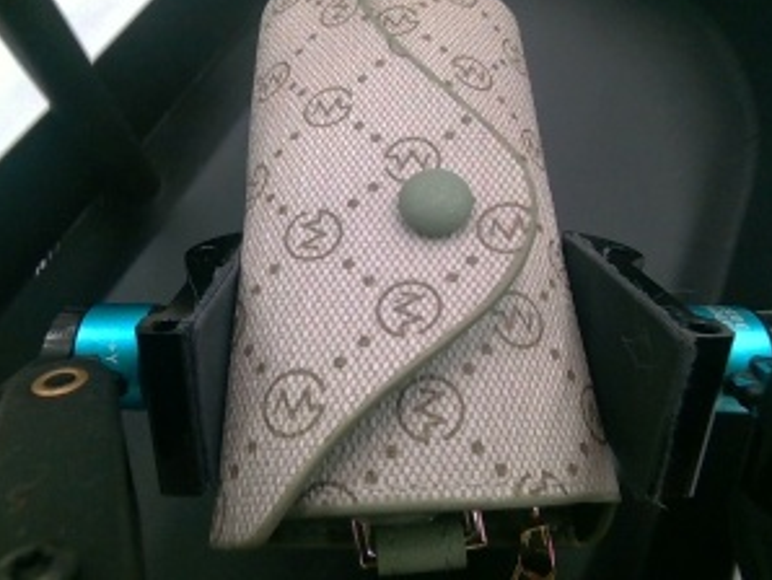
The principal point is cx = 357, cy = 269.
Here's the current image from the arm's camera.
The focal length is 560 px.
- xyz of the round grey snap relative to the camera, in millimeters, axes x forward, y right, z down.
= [78, 11, -9]
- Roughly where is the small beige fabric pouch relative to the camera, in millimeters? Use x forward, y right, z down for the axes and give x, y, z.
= [77, 7, 0]
